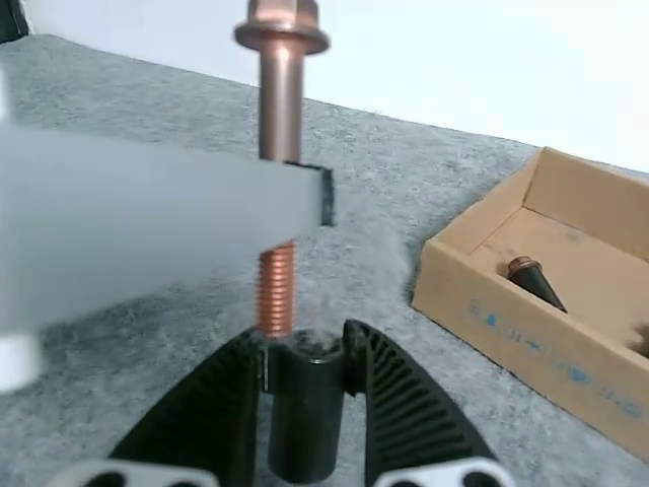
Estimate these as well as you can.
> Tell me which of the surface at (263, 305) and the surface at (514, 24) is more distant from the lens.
surface at (514, 24)
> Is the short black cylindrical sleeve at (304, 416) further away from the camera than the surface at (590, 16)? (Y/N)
N
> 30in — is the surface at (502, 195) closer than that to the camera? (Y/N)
Y
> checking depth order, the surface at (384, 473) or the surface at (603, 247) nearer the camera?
surface at (384, 473)
